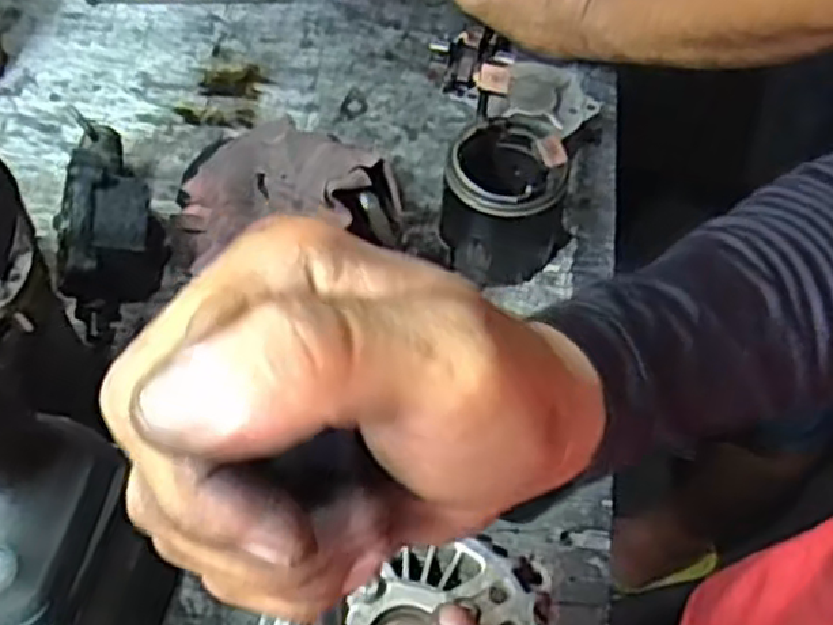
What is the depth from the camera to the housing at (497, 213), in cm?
63.4
